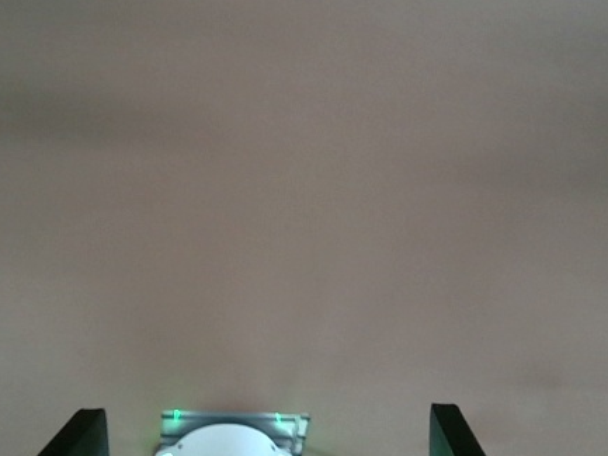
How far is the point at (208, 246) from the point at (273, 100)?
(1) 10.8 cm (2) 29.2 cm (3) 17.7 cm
3
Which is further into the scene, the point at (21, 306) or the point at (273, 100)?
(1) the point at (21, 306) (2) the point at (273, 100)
1
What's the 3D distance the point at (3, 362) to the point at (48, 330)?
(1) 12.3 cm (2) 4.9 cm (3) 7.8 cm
3
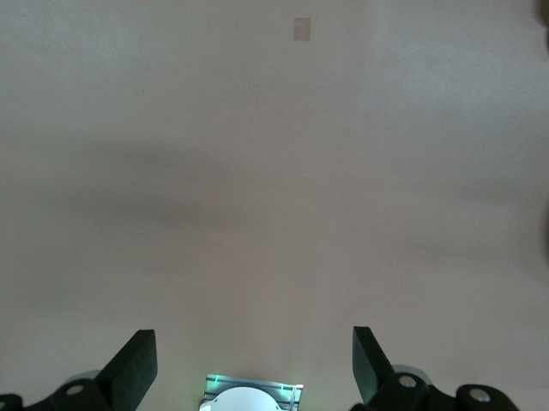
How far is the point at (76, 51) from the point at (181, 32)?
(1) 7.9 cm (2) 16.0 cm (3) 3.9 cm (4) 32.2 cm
2
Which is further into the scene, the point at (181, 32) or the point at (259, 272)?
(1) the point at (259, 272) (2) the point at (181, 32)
1
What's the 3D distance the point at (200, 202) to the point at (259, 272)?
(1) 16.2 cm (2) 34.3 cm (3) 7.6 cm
1
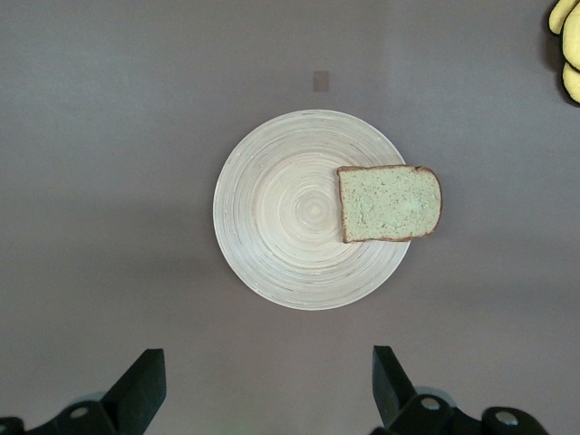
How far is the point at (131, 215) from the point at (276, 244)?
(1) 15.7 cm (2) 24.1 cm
2
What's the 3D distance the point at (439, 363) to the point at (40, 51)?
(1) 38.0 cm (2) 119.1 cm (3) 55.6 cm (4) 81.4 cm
4
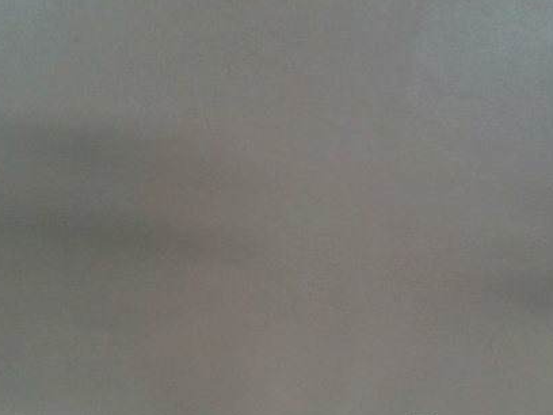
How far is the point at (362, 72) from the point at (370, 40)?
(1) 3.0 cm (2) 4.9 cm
1
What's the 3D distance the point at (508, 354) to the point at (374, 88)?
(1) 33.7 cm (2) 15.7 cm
1
